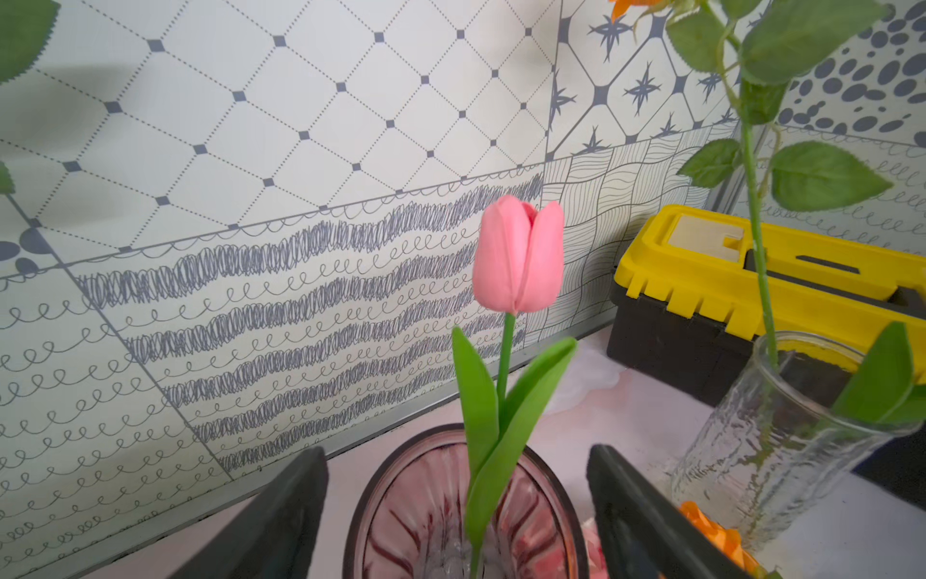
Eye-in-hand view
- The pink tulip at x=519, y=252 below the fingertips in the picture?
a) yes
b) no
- b)
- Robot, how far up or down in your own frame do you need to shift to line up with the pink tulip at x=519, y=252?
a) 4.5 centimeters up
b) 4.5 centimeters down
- a)
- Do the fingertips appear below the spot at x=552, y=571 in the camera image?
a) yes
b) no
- b)
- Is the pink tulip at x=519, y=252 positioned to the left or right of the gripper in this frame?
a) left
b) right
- b)
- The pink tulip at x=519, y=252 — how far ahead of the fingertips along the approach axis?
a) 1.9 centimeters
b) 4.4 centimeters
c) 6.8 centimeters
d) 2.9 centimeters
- b)
